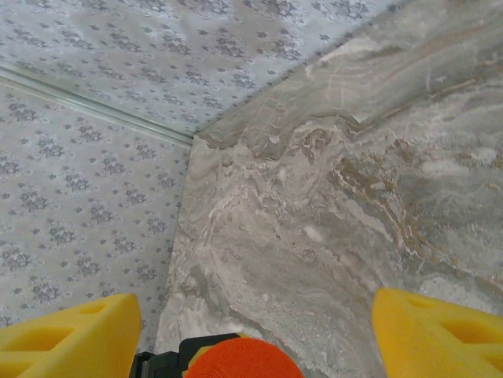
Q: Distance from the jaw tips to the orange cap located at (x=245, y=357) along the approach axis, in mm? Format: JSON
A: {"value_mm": 10}
